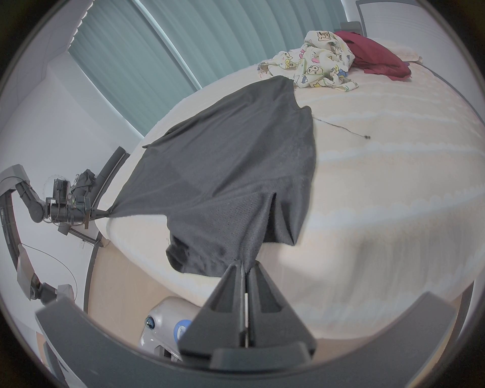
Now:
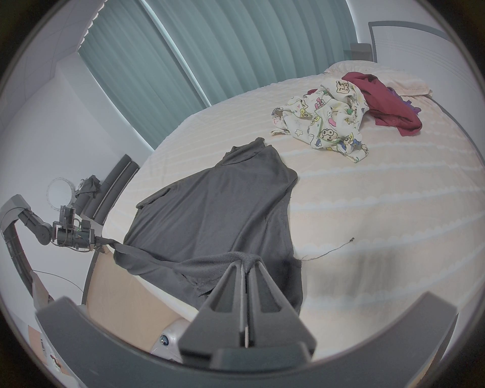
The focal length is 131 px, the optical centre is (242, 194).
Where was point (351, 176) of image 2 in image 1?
[343, 99]
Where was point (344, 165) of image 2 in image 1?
[334, 94]
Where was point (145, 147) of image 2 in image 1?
[138, 137]
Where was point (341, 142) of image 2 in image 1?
[327, 75]
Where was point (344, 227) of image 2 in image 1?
[345, 133]
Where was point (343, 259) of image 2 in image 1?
[355, 162]
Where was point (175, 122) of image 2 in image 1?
[167, 110]
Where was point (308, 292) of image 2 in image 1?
[316, 206]
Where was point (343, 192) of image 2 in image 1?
[337, 109]
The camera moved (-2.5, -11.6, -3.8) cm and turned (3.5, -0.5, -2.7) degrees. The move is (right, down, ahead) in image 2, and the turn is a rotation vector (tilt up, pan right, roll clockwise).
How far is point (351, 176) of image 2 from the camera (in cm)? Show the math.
Match in image 1: (343, 99)
Lens distortion: too large to triangulate
Depth ~ 21.2 cm
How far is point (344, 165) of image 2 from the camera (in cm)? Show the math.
Match in image 1: (334, 94)
Lens distortion: too large to triangulate
Depth ~ 23.2 cm
